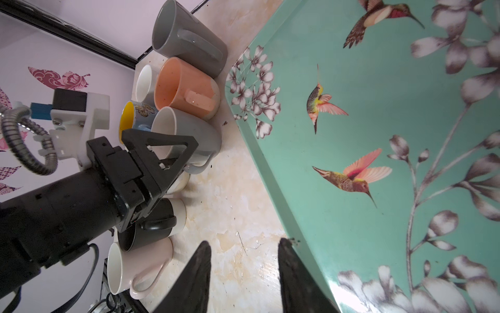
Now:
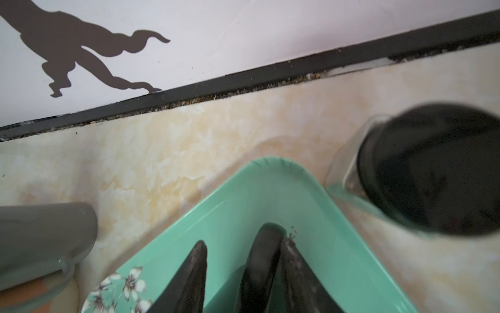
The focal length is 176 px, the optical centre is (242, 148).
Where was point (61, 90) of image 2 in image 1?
out of view
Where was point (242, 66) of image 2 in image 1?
out of view
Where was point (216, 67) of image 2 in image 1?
out of view
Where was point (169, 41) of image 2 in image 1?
out of view
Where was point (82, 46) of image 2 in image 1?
out of view
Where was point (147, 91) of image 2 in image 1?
out of view
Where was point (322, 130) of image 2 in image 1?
out of view
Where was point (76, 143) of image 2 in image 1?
[207, 11]
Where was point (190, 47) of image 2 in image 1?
out of view
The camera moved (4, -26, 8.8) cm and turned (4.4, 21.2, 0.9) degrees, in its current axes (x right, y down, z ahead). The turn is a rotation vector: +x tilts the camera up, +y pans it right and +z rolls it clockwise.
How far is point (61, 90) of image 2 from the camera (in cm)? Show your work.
In image 1: out of view, so can't triangulate
Depth ≈ 28.1 cm
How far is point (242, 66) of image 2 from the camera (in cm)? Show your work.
In image 1: out of view, so can't triangulate
Depth ≈ 22.4 cm
